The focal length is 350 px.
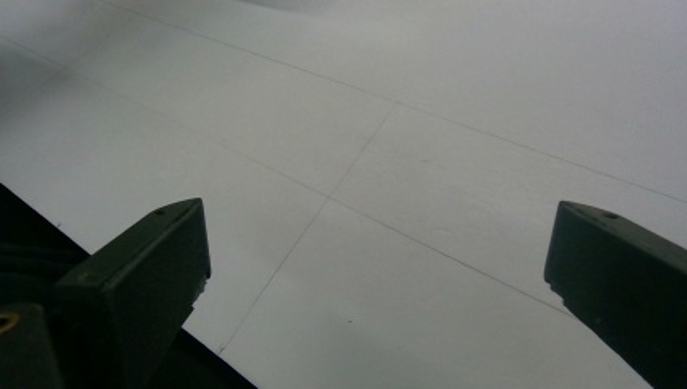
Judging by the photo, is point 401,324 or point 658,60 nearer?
point 401,324

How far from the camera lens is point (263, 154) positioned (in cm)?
25.2

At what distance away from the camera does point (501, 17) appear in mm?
298

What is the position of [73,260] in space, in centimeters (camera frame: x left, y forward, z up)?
(17.6, 22.9, -4.3)

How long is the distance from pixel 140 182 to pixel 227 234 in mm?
86

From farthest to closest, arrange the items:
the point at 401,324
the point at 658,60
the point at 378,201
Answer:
the point at 658,60 → the point at 378,201 → the point at 401,324

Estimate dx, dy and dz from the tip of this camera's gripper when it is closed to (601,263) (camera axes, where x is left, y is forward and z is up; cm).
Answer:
(-4.9, -3.5, -0.9)

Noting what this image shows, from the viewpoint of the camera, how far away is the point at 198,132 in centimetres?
27.1

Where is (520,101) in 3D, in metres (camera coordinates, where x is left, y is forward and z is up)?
(-0.126, 0.249, 0.066)

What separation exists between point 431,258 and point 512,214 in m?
0.056

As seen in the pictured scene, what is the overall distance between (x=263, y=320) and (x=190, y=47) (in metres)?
0.265

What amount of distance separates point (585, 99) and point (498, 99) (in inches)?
2.29

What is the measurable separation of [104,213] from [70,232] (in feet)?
0.079

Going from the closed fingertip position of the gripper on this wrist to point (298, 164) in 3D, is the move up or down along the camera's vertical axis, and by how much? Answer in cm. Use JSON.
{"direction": "up", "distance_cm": 2.7}

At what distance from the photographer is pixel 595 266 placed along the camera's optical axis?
7.9cm

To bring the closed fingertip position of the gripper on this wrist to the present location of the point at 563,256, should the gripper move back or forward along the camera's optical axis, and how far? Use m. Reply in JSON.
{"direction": "back", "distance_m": 0.024}

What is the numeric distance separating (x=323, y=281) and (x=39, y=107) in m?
0.305

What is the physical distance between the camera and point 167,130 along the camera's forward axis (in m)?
0.276

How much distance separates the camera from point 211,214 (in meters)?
0.232

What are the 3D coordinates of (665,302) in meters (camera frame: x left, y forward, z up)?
(-0.059, 0.065, -0.020)

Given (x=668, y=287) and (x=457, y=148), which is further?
(x=457, y=148)

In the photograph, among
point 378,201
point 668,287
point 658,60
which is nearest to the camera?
point 668,287

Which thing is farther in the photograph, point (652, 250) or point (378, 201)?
point (378, 201)

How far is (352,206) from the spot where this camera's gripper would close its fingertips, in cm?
11.0

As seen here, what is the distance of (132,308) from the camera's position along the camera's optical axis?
0.062 m

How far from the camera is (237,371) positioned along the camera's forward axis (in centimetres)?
18.1

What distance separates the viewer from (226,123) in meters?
0.272
